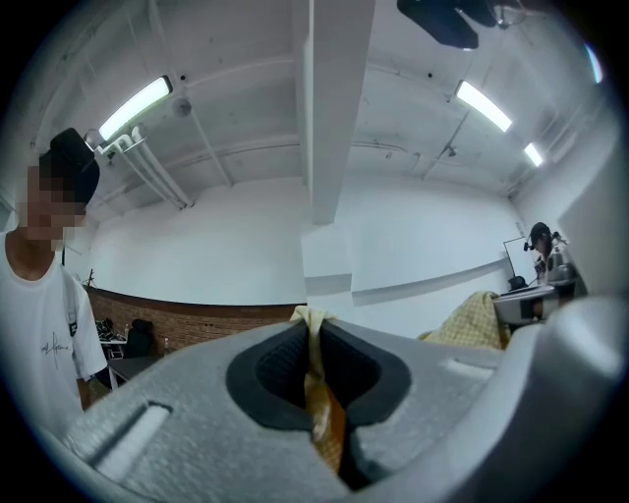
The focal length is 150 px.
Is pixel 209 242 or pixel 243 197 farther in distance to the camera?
pixel 243 197

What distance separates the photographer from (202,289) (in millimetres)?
1350

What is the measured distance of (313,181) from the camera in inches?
37.62

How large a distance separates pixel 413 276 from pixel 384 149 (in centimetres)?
166.5

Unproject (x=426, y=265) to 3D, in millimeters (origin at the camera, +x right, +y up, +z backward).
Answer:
(1320, -219, -1510)

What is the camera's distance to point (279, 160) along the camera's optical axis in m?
1.74

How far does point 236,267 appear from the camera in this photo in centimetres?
146.3

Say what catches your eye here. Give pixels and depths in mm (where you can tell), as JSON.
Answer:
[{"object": "white pillar", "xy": [334, 118], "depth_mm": 578}, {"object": "yellow clothing", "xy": [316, 393]}]

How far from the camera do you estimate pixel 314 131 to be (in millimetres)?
639

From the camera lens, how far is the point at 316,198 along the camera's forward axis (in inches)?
43.99

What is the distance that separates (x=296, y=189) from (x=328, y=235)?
0.93 metres

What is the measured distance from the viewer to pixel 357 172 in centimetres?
202.9

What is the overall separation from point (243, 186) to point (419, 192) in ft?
8.74

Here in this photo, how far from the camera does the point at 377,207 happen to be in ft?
5.87

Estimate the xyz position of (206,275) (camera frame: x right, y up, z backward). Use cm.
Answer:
(-119.0, -31.2, -140.8)

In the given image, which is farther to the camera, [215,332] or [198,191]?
[198,191]

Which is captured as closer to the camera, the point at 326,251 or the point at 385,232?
the point at 326,251

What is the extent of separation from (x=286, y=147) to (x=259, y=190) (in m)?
0.66
